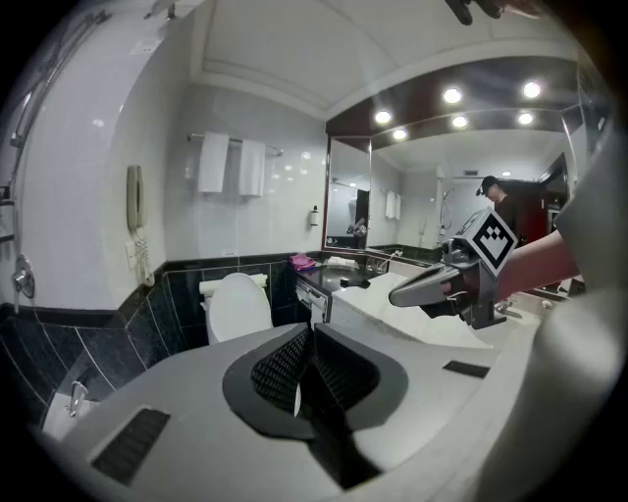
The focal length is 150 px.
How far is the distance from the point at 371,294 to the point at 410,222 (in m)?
1.94

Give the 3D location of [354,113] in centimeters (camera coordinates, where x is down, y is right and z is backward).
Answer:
(-111.2, 34.5, -93.5)

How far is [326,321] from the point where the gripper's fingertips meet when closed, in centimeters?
75.6

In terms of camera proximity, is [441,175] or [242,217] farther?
[441,175]

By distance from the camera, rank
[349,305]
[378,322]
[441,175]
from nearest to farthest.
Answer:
[378,322]
[349,305]
[441,175]

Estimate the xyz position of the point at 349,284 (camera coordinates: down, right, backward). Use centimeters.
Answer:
(19.8, 20.9, -80.5)

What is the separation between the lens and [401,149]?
152.1 cm

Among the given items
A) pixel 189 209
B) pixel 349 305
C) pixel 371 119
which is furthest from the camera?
pixel 371 119

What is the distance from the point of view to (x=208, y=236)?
0.80 m

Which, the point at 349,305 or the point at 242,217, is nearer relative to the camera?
the point at 349,305

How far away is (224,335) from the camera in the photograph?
0.69m

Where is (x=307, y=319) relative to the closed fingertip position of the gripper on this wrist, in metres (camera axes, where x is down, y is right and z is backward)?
(0.629, -0.054, -1.262)

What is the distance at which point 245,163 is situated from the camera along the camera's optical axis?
2.520ft

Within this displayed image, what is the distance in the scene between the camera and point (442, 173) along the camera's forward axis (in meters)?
1.60

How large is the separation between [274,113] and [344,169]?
726mm

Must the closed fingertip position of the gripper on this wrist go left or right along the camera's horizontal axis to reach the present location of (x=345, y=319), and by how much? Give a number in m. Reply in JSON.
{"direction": "right", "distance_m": 0.151}

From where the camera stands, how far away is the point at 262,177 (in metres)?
0.83

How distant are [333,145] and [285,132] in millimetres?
459

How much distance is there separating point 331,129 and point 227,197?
1050 millimetres

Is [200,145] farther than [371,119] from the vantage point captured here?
No

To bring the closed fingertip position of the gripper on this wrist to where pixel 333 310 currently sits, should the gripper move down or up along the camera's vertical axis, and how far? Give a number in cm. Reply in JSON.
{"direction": "down", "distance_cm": 26.0}

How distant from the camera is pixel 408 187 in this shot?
2010 millimetres

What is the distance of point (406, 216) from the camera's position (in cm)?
208.6

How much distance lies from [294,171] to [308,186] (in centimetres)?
16.3

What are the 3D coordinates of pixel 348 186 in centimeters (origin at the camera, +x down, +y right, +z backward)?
(-54.7, 31.7, -121.7)

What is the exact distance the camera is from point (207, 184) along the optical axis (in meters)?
0.67

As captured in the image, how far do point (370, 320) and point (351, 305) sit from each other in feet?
0.34
